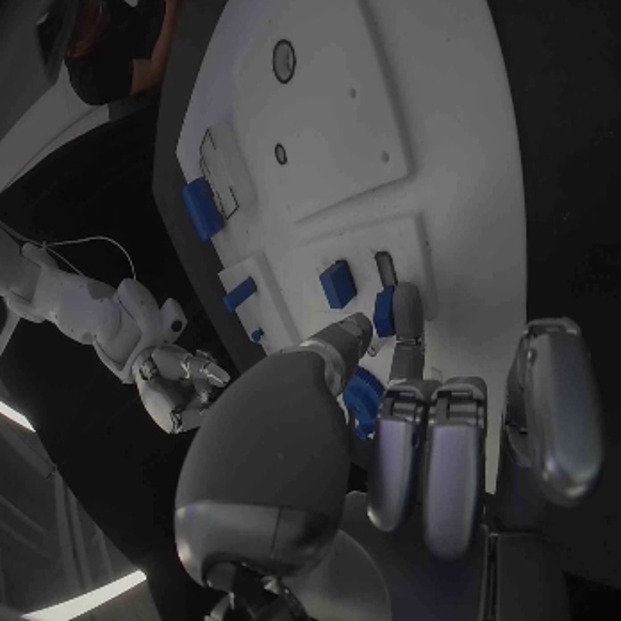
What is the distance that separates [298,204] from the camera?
0.586 ft

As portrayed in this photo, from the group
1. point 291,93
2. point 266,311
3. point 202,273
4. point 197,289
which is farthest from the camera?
point 197,289

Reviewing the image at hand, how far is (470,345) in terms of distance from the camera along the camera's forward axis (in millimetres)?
127

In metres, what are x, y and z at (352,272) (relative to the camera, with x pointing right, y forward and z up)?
(0.028, 0.167, 0.021)

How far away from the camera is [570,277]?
0.07 metres

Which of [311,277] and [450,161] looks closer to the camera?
[450,161]

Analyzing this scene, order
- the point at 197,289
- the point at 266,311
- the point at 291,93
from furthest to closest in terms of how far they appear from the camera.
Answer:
the point at 197,289 → the point at 266,311 → the point at 291,93

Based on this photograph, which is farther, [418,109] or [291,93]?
[291,93]

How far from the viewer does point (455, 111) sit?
0.275ft

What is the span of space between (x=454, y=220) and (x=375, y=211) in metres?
0.05

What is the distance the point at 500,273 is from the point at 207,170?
27.7 cm

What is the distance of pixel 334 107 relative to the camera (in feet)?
0.40

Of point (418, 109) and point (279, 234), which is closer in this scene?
point (418, 109)

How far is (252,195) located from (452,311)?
0.19 m

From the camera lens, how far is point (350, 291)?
0.556 feet

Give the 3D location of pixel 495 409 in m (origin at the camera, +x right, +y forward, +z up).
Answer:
(0.124, 0.127, -0.051)

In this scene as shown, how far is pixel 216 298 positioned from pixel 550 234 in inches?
22.32

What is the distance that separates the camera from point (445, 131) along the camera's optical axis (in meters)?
0.09

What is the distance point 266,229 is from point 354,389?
153 mm

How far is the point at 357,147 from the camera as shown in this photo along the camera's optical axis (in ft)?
0.40

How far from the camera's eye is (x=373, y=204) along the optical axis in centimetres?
14.0

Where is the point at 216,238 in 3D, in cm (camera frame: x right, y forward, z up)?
(-14.3, 36.2, 8.9)

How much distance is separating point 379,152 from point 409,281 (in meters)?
0.06
